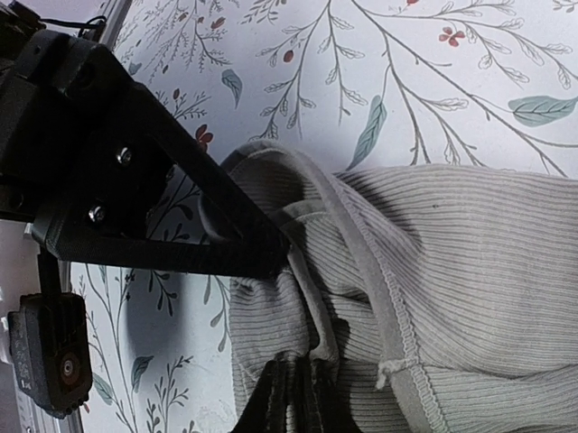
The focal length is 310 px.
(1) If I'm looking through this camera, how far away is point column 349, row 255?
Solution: 9.5cm
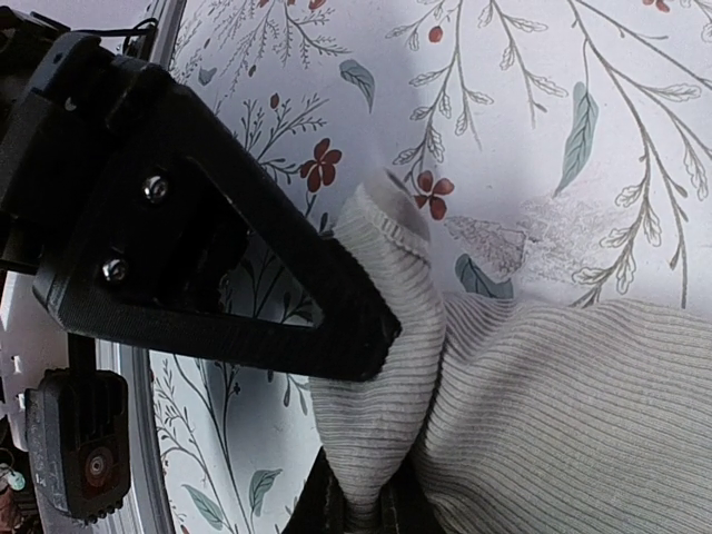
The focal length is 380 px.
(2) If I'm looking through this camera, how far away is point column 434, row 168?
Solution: 10.8cm
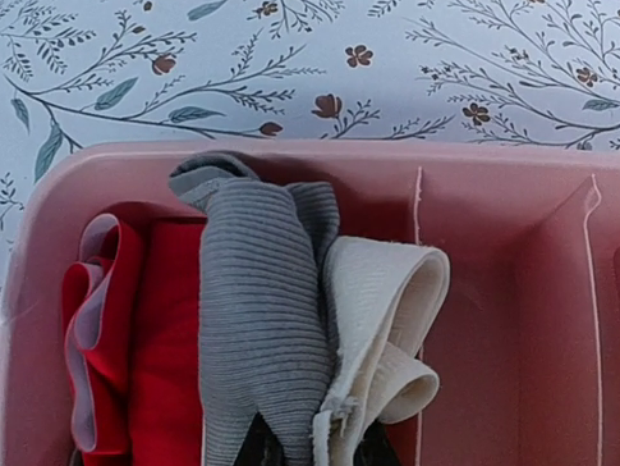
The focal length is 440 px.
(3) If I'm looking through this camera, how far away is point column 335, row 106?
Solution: 22.2cm
